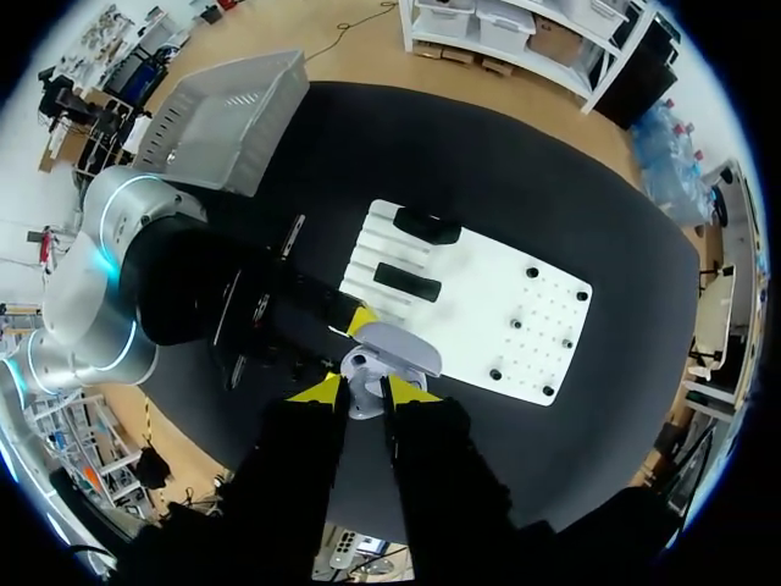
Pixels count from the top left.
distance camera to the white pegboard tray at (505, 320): 10.1 inches
